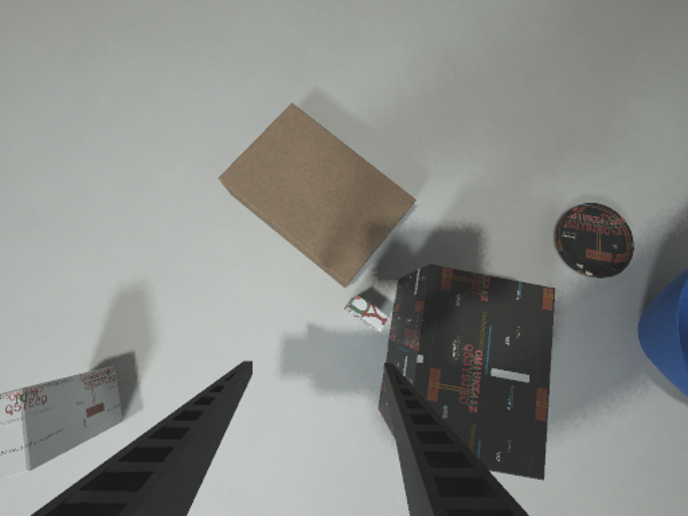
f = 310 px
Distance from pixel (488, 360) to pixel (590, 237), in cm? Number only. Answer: 16.2
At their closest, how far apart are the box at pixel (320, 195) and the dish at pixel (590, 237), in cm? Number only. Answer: 11.1
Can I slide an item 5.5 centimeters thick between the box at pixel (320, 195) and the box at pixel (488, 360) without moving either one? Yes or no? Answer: No
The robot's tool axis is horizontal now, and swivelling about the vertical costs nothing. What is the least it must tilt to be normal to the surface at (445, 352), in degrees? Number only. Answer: 90
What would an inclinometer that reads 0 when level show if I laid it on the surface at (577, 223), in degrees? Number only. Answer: 0
